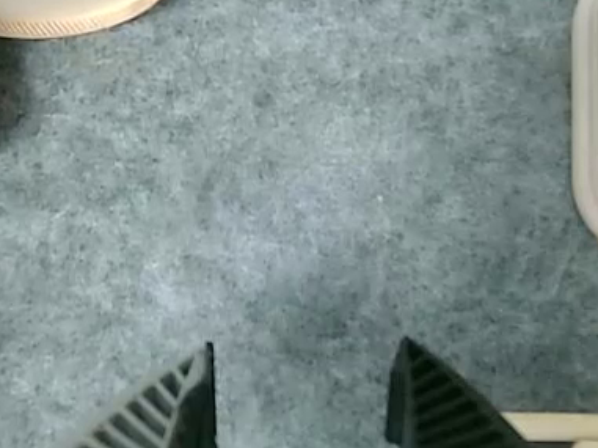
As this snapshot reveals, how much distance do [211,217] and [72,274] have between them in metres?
0.035

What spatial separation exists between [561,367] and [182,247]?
0.286 ft

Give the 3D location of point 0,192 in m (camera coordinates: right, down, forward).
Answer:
(-0.069, -0.007, 0.164)

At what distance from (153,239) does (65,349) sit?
32mm

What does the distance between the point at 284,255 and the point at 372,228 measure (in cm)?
2.1

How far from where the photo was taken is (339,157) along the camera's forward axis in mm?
160

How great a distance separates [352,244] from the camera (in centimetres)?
16.1

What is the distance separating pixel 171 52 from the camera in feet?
0.541

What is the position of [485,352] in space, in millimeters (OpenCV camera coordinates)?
(41, 28, 159)

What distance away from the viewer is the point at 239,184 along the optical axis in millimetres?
164

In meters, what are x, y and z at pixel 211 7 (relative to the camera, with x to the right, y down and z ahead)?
(-0.020, -0.050, 0.166)

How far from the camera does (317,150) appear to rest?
0.525 ft

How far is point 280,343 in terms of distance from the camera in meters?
0.160

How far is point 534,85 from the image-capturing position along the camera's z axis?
16.6 centimetres

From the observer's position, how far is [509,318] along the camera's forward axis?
159mm

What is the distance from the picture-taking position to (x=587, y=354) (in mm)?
158

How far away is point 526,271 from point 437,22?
60mm

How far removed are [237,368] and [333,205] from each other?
4.3cm
